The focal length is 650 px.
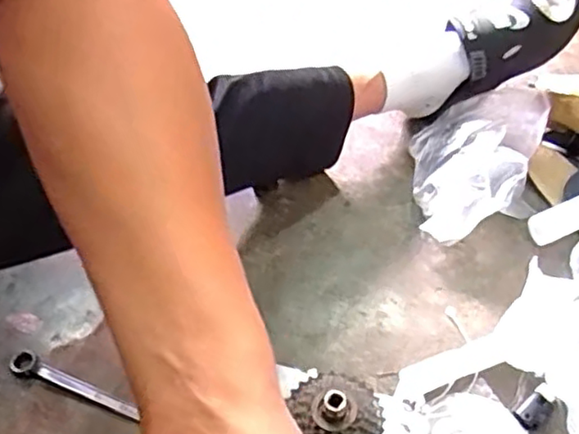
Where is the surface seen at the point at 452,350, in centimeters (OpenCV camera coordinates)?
(18.4, 15.0, 70.5)

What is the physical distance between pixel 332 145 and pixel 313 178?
0.180 feet

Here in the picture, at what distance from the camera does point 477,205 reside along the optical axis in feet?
2.551

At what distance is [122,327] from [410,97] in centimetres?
70.6

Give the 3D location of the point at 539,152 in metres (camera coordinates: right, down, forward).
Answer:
(0.356, -0.093, 0.894)

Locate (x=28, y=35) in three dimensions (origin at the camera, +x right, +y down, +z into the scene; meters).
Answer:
(-0.110, -0.077, 0.308)

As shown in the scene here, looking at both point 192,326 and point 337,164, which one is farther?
point 337,164

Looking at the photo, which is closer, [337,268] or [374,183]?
[337,268]

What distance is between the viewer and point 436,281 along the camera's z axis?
0.792m

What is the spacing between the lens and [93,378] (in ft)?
2.408

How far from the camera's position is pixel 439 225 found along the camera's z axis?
2.596 feet

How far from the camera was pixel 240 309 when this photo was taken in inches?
11.17

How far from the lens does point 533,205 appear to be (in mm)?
865

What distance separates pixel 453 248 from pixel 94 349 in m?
0.441

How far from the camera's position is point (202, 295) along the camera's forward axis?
0.914 ft

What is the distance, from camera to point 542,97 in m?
0.879

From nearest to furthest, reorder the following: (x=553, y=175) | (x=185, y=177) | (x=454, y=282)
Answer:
(x=185, y=177)
(x=454, y=282)
(x=553, y=175)

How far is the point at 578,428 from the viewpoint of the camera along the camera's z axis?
2.096 feet

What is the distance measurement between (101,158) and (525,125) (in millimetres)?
725

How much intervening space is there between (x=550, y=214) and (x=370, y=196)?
0.792ft

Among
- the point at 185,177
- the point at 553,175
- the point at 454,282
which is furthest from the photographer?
the point at 553,175

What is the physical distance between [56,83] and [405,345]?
52.7 centimetres

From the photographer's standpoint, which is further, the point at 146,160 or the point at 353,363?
the point at 353,363
